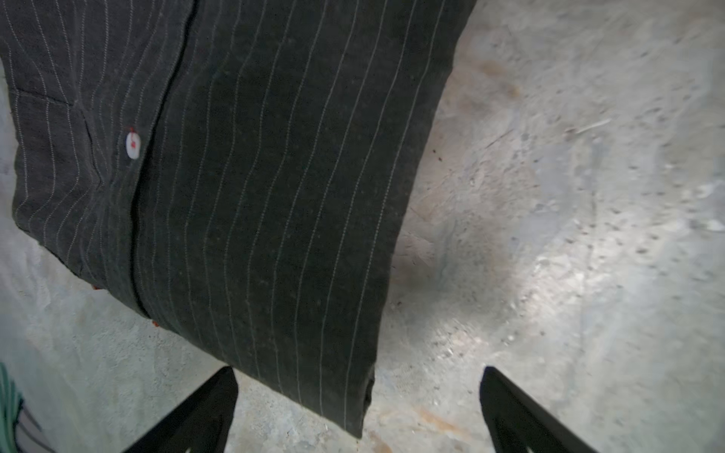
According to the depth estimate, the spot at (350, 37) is 10.5cm from the camera.
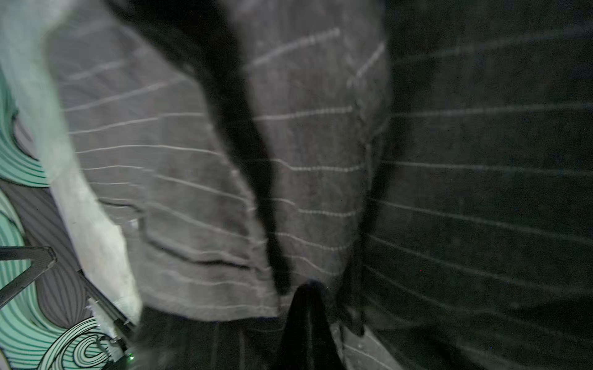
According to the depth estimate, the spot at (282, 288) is 10.3cm from the camera.
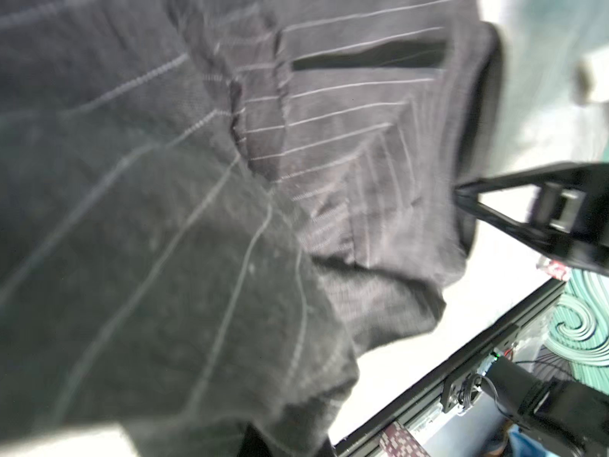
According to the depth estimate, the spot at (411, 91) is 17.2cm from the camera.
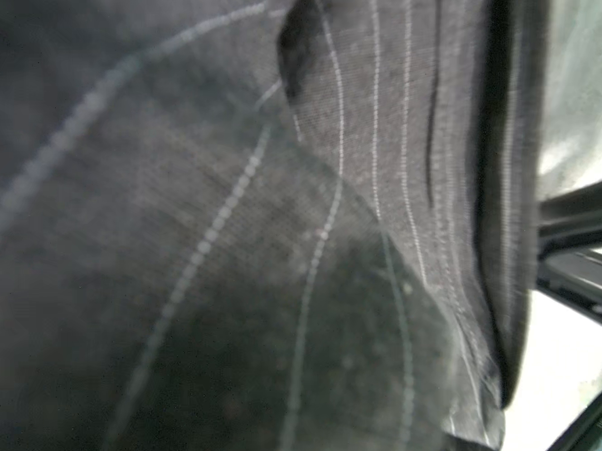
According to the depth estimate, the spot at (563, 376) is 21.1cm from the camera.
